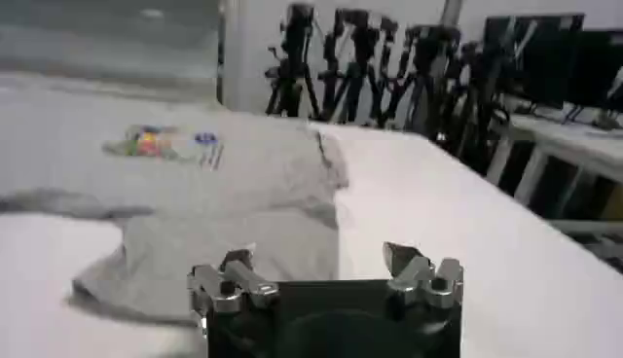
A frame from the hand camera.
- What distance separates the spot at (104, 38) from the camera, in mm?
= 1221
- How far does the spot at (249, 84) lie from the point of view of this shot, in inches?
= 60.6
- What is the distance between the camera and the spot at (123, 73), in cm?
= 128.3
